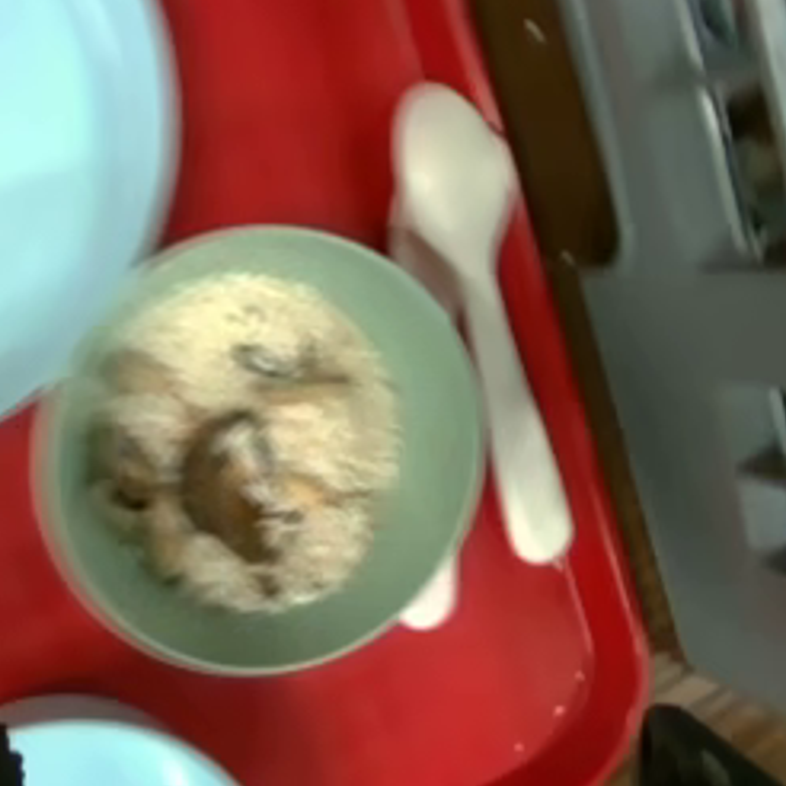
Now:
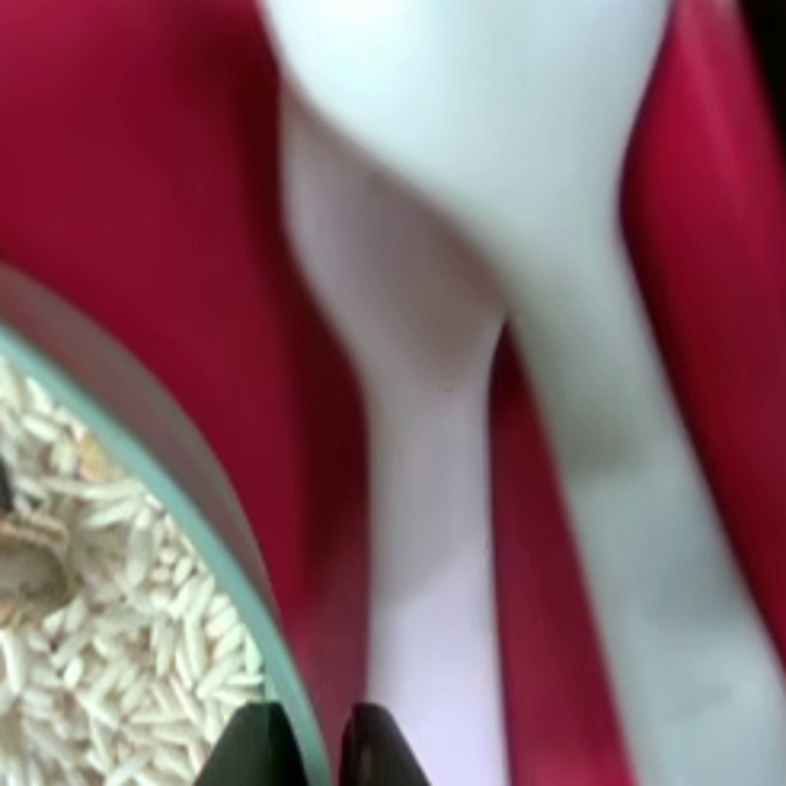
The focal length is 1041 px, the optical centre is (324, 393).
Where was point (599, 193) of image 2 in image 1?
[488, 255]
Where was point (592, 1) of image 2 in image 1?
[490, 200]
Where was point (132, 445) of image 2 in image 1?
[362, 334]
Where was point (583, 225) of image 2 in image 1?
[483, 264]
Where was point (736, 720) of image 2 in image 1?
[530, 446]
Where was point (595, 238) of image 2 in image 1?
[486, 269]
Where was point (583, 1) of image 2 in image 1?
[487, 199]
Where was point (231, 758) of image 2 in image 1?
on the gripper
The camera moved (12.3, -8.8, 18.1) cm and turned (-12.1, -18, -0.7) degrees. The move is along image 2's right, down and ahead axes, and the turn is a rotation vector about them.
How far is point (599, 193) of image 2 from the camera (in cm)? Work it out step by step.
In image 1: (488, 255)
Lens distortion: small
With the camera's turn undone = (488, 255) rotated by (12.1, 18, 0.7) degrees = (879, -6)
Parallax in x = 879 - 599 = 280 px
Pixels from centre = 879 - 324 = 555 px
Depth = (focal length * move right - pixels from centre * move ahead) / parallax = (1041 * 12.3 - 555 * 18.1) / 280 = (12804.3 - 10045.5) / 280 = 2758.8 / 280 = 9.9 cm
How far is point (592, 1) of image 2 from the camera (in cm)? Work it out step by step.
In image 1: (490, 200)
Lens distortion: small
With the camera's turn undone = (490, 200) rotated by (12.1, 18, 0.7) degrees = (888, -75)
Parallax in x = 888 - 592 = 296 px
Pixels from centre = 888 - 324 = 564 px
Depth = (focal length * move right - pixels from centre * move ahead) / parallax = (1041 * 12.3 - 564 * 18.1) / 296 = (12804.3 - 10208.4) / 296 = 2595.9 / 296 = 8.8 cm
